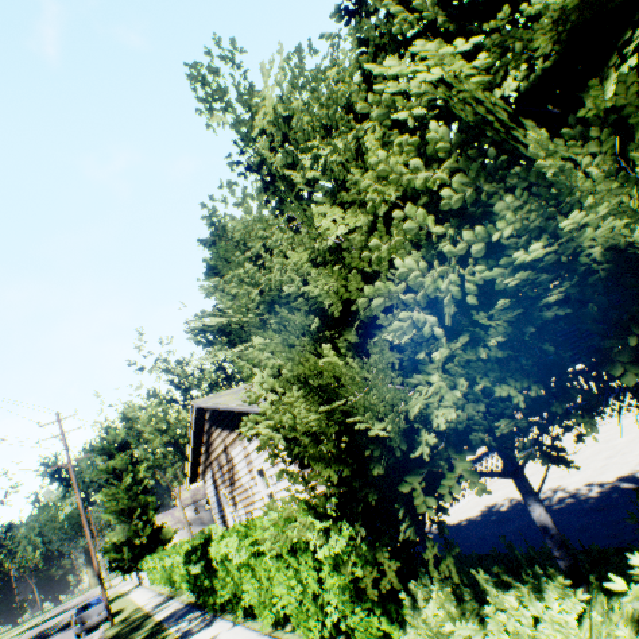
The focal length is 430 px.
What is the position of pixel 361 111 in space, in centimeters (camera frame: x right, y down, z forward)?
(27, -128, 265)

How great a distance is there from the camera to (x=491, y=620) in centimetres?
402

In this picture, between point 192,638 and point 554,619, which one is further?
point 192,638

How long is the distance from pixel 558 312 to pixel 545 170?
1445 mm

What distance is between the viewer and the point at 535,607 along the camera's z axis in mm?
3746

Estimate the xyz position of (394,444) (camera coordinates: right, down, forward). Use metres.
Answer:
(0.63, 1.04, 3.57)

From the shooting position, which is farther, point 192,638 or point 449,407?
point 192,638

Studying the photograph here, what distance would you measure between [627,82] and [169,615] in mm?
21801

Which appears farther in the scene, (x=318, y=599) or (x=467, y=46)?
(x=318, y=599)

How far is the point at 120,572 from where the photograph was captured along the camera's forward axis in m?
43.4

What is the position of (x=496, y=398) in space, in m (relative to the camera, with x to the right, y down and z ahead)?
(1.43, 0.64, 3.40)

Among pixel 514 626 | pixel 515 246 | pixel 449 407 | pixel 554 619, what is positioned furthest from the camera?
pixel 514 626

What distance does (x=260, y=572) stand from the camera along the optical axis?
915 cm

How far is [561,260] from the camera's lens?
2867 mm

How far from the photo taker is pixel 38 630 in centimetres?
4991

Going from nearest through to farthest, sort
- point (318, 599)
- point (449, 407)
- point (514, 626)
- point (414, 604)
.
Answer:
point (449, 407)
point (514, 626)
point (414, 604)
point (318, 599)

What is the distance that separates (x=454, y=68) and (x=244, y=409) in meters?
10.3

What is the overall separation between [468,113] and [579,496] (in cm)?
919

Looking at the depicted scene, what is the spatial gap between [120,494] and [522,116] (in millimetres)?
49493

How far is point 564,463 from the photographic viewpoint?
11.7ft

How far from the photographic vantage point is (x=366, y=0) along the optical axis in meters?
4.06

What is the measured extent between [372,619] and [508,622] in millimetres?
2482

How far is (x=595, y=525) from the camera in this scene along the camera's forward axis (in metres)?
6.98
